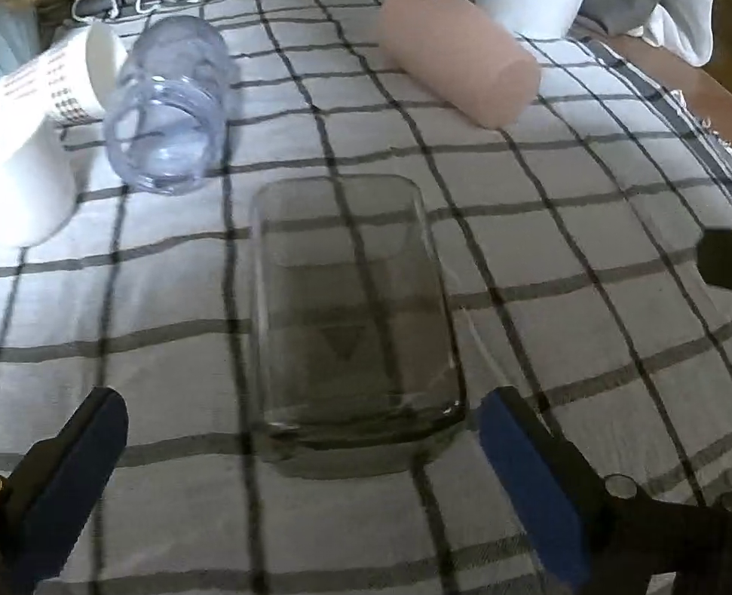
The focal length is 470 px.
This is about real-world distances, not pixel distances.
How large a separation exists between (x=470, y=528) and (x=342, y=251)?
132mm

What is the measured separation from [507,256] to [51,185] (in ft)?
0.764

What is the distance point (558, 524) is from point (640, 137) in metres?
0.324

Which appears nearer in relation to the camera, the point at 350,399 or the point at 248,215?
the point at 350,399

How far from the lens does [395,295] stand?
0.661ft

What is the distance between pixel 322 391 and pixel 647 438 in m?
0.141

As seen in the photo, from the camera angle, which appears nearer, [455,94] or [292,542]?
[292,542]

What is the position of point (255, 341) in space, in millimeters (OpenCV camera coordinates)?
(-45, 18, 184)

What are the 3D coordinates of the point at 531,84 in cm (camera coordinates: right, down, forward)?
(11.0, -13.2, 26.2)

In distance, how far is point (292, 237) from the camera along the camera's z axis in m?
0.218

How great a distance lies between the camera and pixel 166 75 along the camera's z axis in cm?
19.1

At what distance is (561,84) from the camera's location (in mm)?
328

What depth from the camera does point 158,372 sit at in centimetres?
17.2

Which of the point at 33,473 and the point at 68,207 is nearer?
the point at 33,473

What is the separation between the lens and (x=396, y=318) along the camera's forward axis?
195mm

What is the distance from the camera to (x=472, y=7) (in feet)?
0.863

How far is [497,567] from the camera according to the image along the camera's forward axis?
0.452ft

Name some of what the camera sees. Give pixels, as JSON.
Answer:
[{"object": "glass cup", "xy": [353, 324]}]
